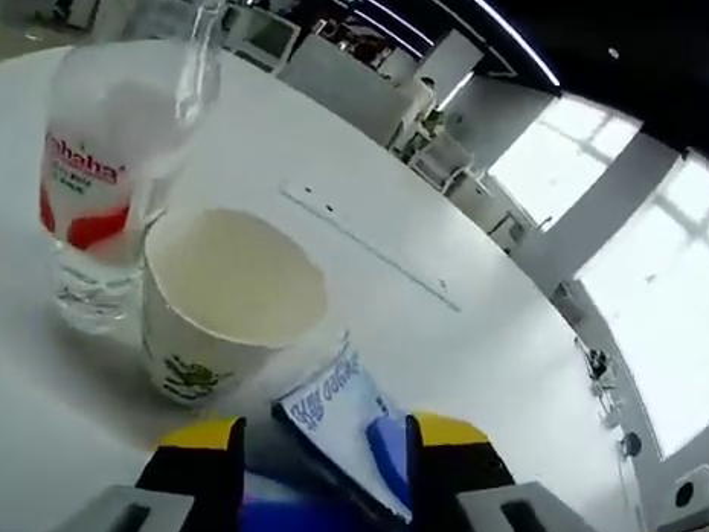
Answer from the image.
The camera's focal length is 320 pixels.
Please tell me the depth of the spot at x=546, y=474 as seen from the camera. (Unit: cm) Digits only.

30.4

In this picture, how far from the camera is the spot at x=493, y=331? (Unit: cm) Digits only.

47.9

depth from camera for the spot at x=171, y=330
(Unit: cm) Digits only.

8.9

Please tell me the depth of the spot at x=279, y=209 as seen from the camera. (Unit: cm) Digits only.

31.6

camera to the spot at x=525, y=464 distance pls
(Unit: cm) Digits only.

29.1

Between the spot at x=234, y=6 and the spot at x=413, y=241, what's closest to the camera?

spot at x=413, y=241

